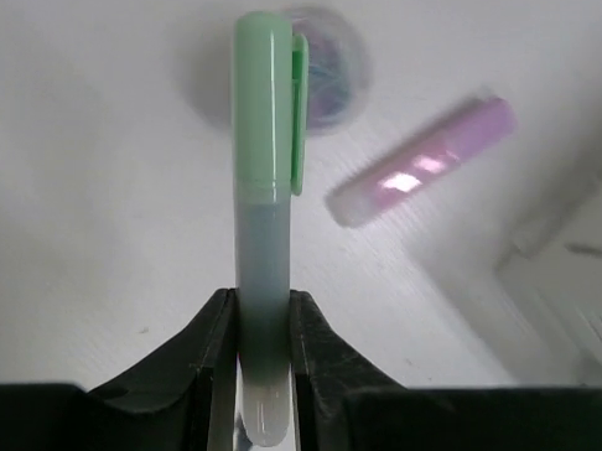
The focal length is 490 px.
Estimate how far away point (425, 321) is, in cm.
30.7
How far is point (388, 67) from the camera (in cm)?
28.0
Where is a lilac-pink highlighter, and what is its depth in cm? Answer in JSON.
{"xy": [421, 161], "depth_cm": 27.7}
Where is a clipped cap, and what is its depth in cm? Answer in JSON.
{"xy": [265, 191], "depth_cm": 11.7}
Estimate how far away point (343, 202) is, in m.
0.28
